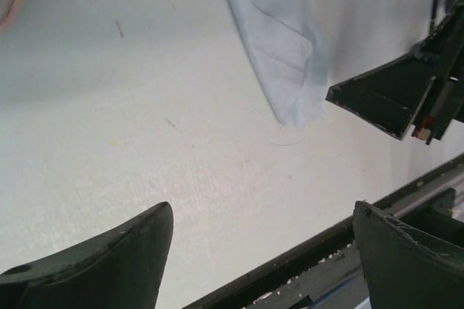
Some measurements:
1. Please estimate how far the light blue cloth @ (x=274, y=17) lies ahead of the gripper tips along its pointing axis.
Roughly 18.5 cm.
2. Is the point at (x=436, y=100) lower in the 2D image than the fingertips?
No.
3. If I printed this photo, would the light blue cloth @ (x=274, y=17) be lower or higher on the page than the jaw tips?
Higher.
